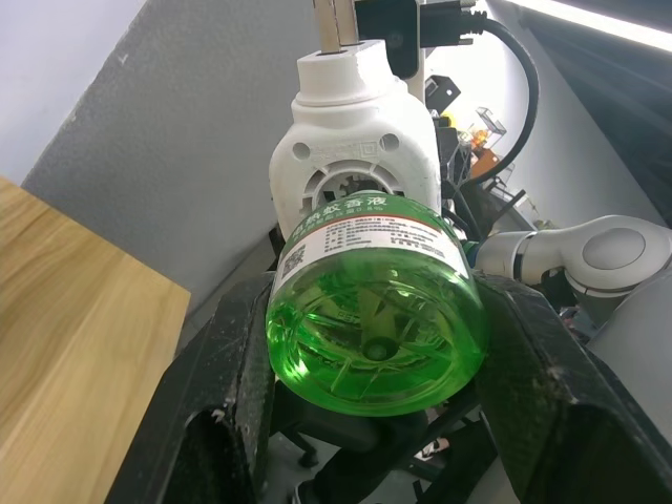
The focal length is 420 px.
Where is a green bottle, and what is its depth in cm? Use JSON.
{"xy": [376, 324], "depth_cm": 8.1}
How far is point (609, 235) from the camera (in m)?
0.282
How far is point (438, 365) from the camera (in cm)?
8.5
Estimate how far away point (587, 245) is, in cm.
29.1
